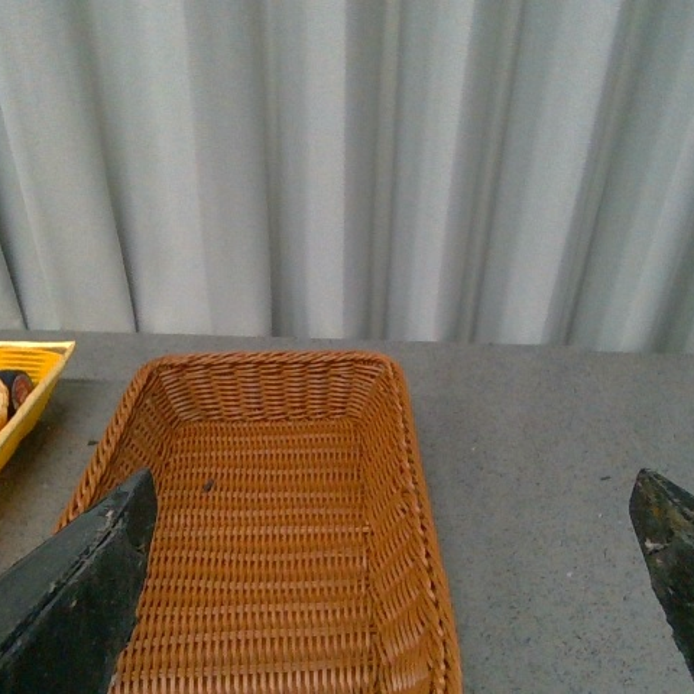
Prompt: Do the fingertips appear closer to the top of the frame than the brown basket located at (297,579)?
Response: yes

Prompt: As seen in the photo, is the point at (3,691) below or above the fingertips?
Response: below

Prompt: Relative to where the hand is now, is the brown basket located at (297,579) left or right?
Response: left

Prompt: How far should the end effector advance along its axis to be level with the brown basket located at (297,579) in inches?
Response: 7.5 inches

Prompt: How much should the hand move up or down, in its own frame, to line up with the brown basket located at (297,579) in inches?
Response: down 10.4 inches

